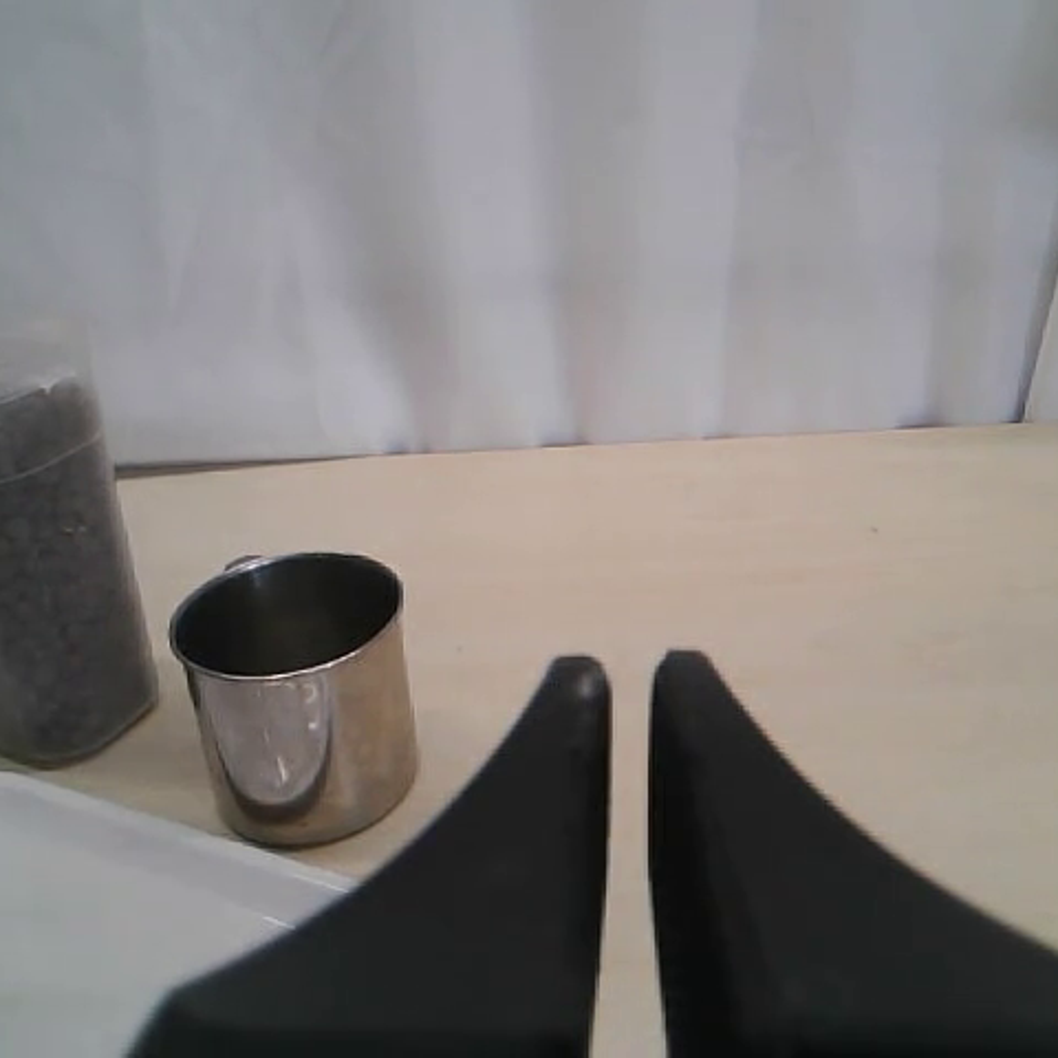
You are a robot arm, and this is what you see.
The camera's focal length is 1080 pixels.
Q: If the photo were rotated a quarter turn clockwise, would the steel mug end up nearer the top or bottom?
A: Top.
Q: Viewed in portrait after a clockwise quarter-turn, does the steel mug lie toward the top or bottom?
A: Top.
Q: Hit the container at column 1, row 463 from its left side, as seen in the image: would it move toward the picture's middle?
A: Yes.
